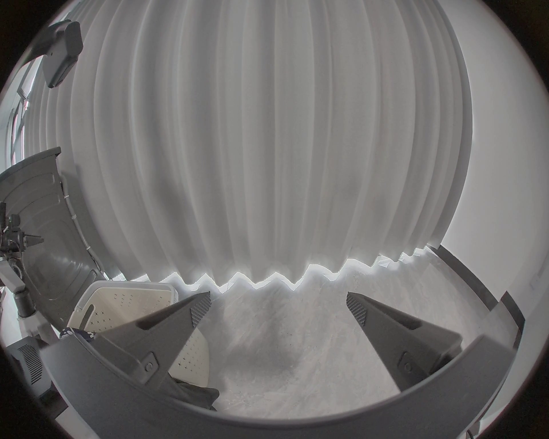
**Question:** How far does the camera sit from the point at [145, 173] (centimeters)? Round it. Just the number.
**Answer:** 41

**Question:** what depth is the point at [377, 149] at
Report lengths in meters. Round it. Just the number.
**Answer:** 0.53

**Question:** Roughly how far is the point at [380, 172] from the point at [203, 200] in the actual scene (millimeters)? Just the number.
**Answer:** 750

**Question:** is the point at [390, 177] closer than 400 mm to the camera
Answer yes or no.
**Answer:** no

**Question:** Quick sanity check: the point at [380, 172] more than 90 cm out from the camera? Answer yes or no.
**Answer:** no

